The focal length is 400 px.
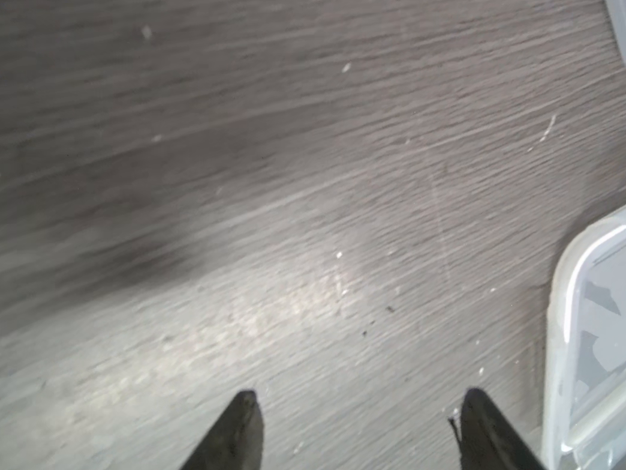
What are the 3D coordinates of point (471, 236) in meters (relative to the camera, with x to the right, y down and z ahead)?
(0.066, 0.000, 0.162)

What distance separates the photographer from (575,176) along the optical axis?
17.9 cm

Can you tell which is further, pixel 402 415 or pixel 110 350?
pixel 402 415

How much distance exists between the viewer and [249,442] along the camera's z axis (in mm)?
94

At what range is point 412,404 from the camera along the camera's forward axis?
0.592 feet

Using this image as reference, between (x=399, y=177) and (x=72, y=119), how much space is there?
0.10 metres

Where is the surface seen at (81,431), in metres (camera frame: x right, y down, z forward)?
(-0.062, 0.049, 0.122)

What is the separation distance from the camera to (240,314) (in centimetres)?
13.0

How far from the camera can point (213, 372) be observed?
13.3 centimetres

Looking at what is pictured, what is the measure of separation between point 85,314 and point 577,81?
196 mm

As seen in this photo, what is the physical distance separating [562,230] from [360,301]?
0.12m

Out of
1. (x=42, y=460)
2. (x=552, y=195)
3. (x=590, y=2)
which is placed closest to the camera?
(x=42, y=460)

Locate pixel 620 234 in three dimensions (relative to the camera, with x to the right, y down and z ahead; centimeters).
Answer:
(15.9, 0.0, 19.3)

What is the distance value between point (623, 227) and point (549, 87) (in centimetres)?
9.1

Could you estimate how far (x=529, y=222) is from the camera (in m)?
0.17

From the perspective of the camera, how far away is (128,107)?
9.8 centimetres

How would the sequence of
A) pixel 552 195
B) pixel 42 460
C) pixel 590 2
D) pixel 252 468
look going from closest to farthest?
pixel 252 468
pixel 42 460
pixel 590 2
pixel 552 195

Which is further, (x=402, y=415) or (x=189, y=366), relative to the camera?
(x=402, y=415)

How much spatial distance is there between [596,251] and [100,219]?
0.21 m

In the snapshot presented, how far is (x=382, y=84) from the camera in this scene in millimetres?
122

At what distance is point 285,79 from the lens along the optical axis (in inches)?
4.33

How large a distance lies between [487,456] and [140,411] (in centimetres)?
9.6
